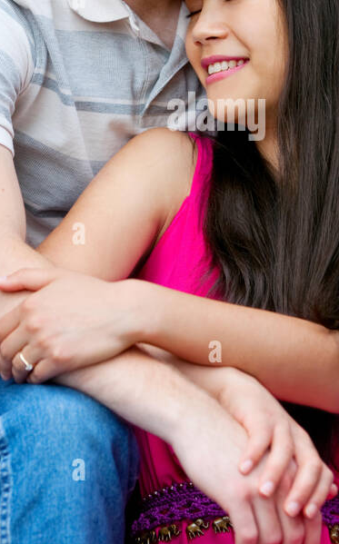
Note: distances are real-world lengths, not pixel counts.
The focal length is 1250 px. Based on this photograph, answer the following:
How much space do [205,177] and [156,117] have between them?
0.17m

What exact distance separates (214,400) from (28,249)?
26 cm

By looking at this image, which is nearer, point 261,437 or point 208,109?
point 261,437

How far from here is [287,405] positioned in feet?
5.15

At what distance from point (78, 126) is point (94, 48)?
11cm

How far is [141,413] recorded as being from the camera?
133cm

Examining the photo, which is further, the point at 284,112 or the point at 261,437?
the point at 284,112

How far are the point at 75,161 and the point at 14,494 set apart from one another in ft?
1.75

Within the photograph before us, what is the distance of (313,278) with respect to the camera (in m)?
1.52

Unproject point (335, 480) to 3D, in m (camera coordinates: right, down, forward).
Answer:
(0.20, 0.26, 1.56)

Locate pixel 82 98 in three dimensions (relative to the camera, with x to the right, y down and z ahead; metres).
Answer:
(-0.12, -0.23, 1.65)

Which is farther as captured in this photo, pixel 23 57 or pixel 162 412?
pixel 23 57

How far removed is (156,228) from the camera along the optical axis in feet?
5.20

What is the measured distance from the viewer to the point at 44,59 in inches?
63.1

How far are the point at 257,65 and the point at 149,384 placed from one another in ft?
1.54

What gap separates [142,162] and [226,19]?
0.21m

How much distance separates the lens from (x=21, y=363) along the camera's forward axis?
134 cm

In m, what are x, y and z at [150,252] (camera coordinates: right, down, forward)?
(-0.02, -0.02, 1.62)

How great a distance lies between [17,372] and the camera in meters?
1.36

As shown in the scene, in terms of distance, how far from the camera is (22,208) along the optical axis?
144cm

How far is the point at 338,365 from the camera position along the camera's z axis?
4.78 feet
